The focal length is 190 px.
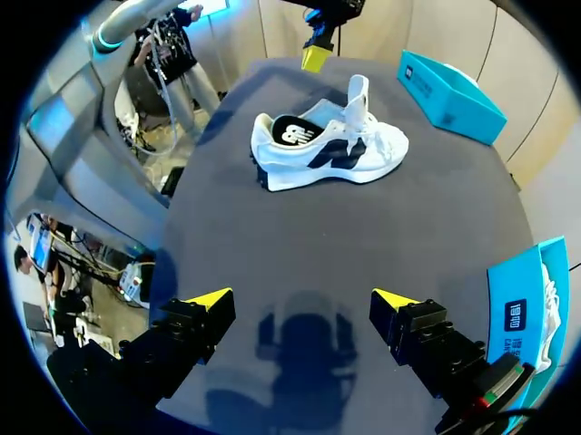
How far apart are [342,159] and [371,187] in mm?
80

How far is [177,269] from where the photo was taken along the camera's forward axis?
273mm

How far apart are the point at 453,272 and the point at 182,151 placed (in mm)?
2086

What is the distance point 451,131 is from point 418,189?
32.6 centimetres

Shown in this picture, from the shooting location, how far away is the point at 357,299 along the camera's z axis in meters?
0.25

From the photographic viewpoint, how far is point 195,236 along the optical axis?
0.30 m

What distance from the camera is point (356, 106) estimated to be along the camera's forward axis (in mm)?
206

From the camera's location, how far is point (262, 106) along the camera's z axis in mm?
448

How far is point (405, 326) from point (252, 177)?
1.096 ft

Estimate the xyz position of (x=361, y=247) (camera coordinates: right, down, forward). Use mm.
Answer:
(89, 37, 277)

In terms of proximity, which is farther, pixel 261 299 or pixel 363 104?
pixel 261 299

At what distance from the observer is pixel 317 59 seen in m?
0.17

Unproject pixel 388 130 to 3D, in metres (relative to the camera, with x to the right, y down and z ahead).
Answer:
(0.153, -0.164, 0.286)

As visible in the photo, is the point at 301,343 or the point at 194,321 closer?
the point at 194,321

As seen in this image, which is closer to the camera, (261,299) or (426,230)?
(261,299)

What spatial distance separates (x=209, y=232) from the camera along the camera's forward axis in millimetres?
299

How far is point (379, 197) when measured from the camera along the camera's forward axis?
0.31 m

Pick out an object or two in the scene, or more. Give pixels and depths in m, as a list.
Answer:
- shoe (331, 149): 0.264 m
